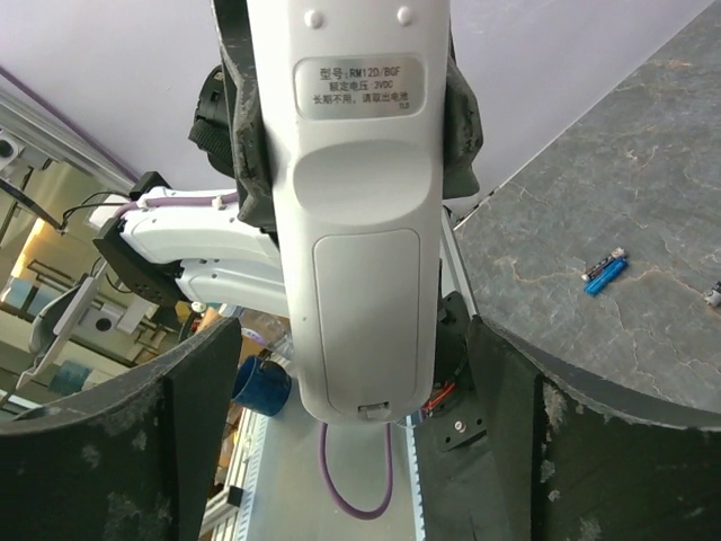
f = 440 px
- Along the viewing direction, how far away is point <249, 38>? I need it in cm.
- about 15.7 centimeters
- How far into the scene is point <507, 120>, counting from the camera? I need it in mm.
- about 630 millimeters
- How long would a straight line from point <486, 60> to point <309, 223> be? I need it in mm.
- about 576 millimeters
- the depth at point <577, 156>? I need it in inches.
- about 20.9 inches
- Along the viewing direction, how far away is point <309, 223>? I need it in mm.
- about 108 millimeters
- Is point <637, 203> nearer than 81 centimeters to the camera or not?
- yes
